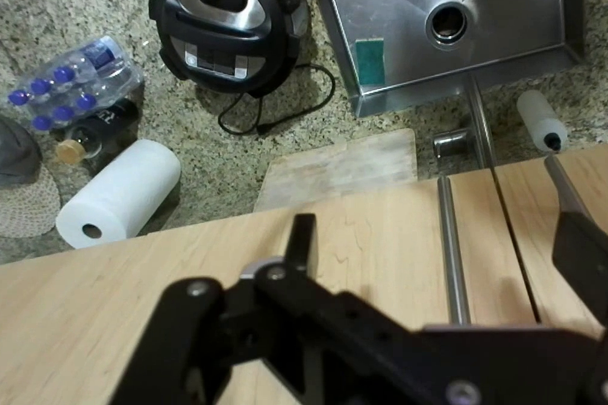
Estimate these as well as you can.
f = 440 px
### 0.077 m wide hole, the paper towel roll @ (103,217) pass or not
True or false?
false

### Can u tell how long the paper towel roll @ (103,217) is
Roughly is fine.
~0.32 m

### At what distance from the camera does the paper towel roll @ (103,217) appear? Roughly is fine.
~0.93 m

